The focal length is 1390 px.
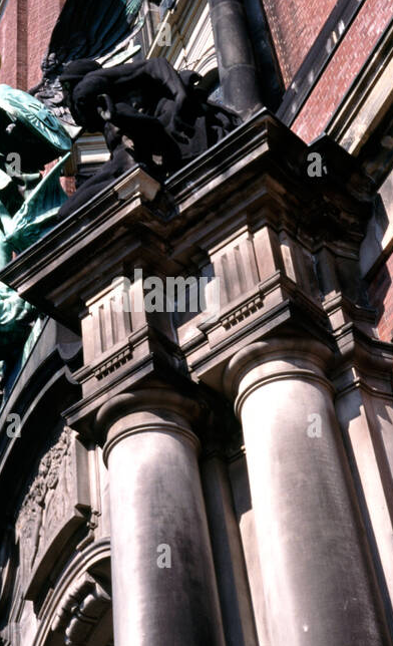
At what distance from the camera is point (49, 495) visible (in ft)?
34.4

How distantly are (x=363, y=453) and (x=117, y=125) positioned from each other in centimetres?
316

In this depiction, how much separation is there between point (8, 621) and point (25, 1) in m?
13.5

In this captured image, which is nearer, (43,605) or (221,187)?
(221,187)

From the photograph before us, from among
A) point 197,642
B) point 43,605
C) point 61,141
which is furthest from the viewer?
point 61,141

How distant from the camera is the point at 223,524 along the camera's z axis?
26.0 feet

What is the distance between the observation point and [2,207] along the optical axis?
43.9ft

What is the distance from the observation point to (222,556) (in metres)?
7.82

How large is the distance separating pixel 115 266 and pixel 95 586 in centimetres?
239

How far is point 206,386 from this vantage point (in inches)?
322

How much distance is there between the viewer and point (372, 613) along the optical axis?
676cm

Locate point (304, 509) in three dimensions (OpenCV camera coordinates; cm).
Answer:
(54, 94, 700)

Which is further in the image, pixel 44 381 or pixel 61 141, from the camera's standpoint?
pixel 61 141

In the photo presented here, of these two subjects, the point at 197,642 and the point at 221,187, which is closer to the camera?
the point at 197,642

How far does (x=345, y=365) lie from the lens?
26.2 feet

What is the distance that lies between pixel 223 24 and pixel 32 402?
355 centimetres

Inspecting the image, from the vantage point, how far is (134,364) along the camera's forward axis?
8.09 metres

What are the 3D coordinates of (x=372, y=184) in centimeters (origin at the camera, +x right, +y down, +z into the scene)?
(111, -88, 882)

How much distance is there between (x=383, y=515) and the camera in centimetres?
738

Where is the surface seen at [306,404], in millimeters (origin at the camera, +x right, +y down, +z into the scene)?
(591, 441, 7498)

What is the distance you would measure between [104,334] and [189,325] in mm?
537

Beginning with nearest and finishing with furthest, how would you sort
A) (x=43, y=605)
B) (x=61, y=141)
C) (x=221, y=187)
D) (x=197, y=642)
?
(x=197, y=642), (x=221, y=187), (x=43, y=605), (x=61, y=141)

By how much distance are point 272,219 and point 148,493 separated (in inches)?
73.7
